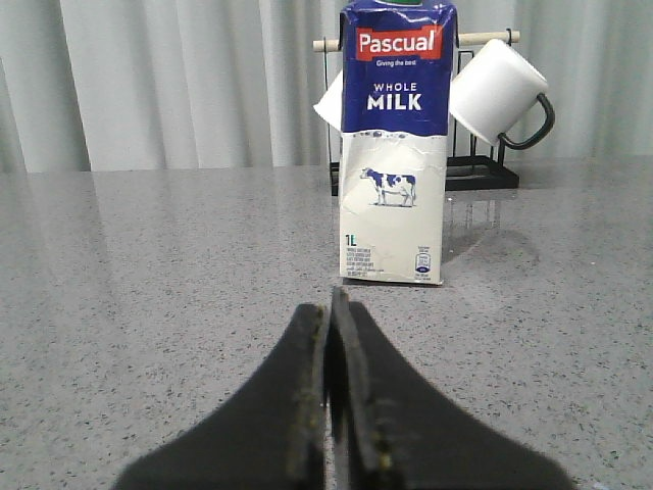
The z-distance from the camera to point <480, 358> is 0.281 m.
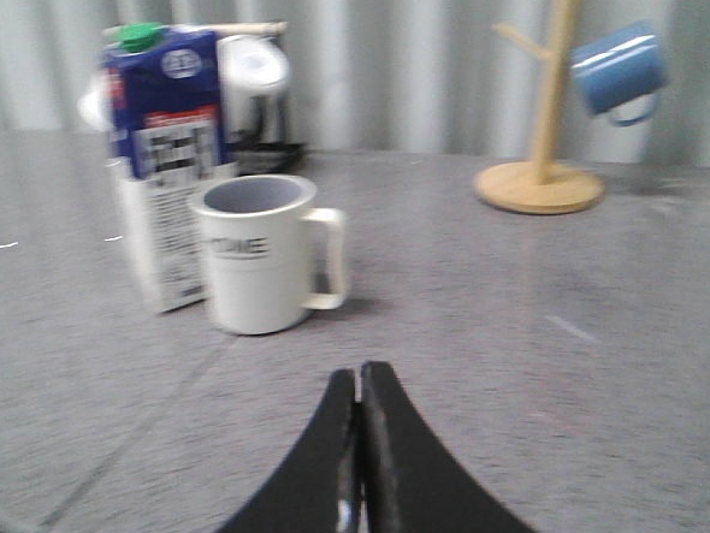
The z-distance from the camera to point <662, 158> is 0.749 m.
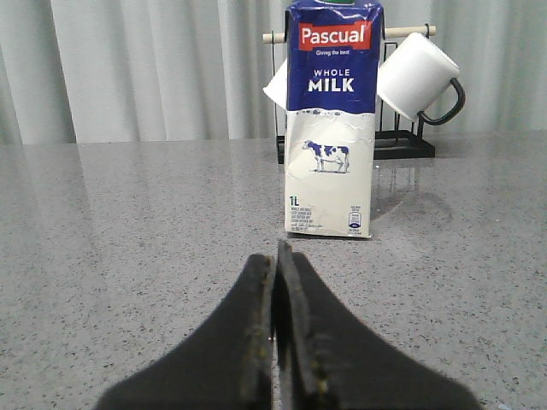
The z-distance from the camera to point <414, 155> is 0.606 m.
